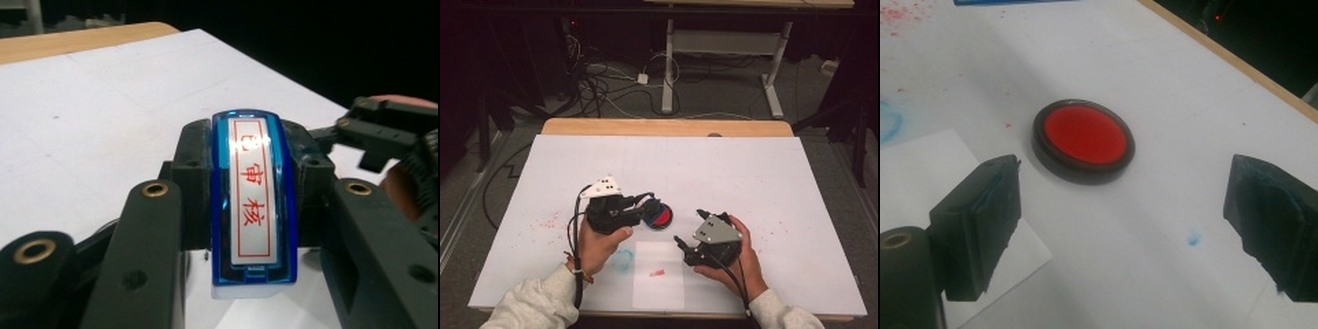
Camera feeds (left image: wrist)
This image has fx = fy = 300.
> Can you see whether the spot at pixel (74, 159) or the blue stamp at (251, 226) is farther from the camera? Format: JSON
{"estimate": "spot at pixel (74, 159)"}
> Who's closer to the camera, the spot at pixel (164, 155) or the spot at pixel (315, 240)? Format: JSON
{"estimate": "spot at pixel (315, 240)"}
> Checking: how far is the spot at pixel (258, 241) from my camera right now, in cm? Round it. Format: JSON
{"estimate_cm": 9}
